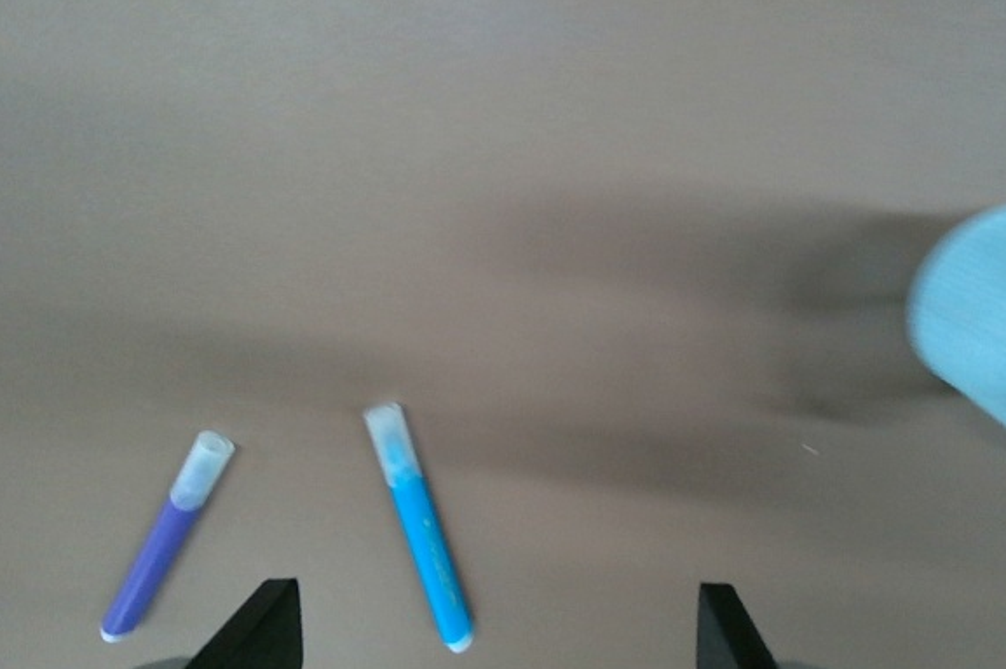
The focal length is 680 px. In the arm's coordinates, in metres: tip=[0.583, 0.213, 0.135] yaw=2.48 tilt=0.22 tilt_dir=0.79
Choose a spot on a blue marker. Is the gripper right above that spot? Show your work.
Blue marker: pixel (419, 525)
Going straight down, the gripper lands at: (531, 387)
Offset right in the image ~ -0.053 m
Offset up in the image ~ -0.067 m
Image right, in the arm's axes = (cos(yaw), sin(yaw)) = (cos(2.48), sin(2.48)) = (-0.789, 0.614)
Image up, in the arm's axes = (-sin(yaw), cos(yaw)) = (-0.614, -0.789)
Move = offset right * image right + offset up * image up = -0.053 * (-0.789, 0.614) + (-0.067) * (-0.614, -0.789) = (0.083, 0.020) m
New position = tip + move = (0.583, 0.213) + (0.083, 0.020) = (0.666, 0.233) m
Distance to move = sqrt(0.083**2 + 0.020**2) = 0.085 m
Lined up (within 0.02 m)? 0.085 >= 0.02, so no
